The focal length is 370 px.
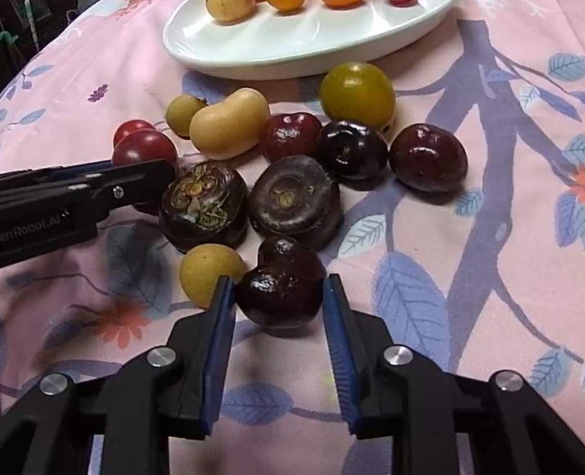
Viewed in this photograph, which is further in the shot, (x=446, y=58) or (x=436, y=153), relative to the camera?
(x=446, y=58)

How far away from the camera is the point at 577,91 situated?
0.537ft

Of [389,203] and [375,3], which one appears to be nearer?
[389,203]

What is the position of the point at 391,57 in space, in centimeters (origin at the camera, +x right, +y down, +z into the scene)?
(6.7, -11.7, 21.8)

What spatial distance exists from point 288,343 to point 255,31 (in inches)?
10.14

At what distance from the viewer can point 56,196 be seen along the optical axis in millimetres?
102

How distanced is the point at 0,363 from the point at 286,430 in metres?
0.157

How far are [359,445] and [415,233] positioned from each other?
8.9 centimetres

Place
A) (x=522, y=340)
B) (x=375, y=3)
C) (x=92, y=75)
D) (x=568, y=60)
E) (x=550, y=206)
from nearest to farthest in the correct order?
(x=522, y=340) < (x=550, y=206) < (x=568, y=60) < (x=375, y=3) < (x=92, y=75)

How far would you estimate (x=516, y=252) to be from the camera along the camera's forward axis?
0.433 feet

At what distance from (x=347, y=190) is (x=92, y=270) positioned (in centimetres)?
13.8

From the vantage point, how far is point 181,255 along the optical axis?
6.77 inches

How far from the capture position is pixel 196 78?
10.41 inches

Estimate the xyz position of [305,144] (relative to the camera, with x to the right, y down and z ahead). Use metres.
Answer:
(0.006, -0.044, 0.173)

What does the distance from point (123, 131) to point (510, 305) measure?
22.5 cm

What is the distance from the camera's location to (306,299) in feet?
0.396

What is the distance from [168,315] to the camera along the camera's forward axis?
0.155 m

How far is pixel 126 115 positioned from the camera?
0.264 m

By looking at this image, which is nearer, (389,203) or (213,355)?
(213,355)

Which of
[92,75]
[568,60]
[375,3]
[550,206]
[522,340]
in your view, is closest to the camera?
[522,340]

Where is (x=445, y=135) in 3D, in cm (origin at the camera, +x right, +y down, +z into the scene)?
(6.6, -4.2, 14.5)

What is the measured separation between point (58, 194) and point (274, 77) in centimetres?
15.4

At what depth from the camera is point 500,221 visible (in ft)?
0.467
